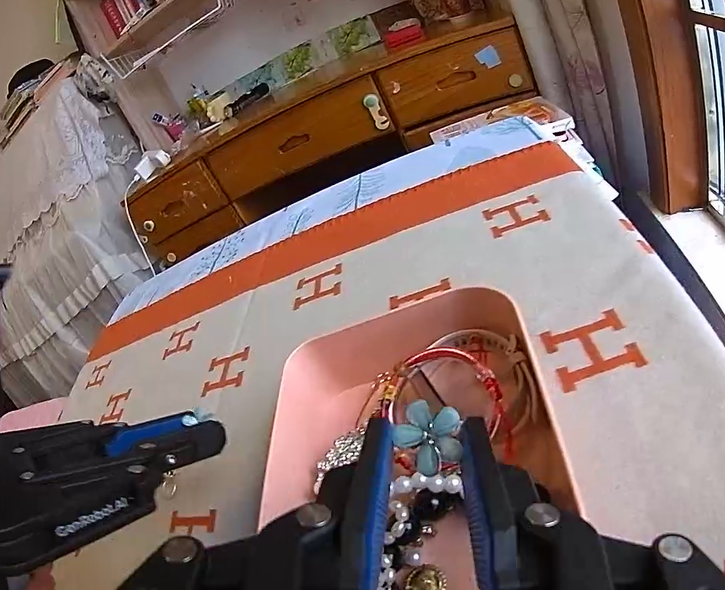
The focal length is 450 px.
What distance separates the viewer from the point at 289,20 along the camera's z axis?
1.30 meters

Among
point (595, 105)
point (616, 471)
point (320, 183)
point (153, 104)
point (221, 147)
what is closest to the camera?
point (616, 471)

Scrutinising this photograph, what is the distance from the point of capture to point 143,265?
1345mm

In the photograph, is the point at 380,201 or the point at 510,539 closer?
the point at 510,539

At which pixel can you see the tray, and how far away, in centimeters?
(294, 388), 23.7 centimeters

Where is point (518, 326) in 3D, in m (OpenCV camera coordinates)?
(0.072, 0.014, 0.195)

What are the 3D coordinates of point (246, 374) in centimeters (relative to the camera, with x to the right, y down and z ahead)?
(-9.3, 6.1, 33.8)

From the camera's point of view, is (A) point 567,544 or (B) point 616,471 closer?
(A) point 567,544

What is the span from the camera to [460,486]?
162 millimetres

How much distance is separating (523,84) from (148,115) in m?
1.22

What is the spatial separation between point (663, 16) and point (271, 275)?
0.73 m

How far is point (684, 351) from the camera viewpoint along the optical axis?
17.6cm

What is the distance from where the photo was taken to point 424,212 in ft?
1.30

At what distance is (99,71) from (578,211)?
1.46 meters

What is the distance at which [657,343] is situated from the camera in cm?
18.8

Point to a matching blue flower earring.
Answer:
(429, 432)

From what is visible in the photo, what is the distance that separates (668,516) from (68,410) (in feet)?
2.03

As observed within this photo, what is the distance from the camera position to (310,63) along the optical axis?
1.40 metres

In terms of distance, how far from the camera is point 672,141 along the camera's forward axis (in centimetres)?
63.2
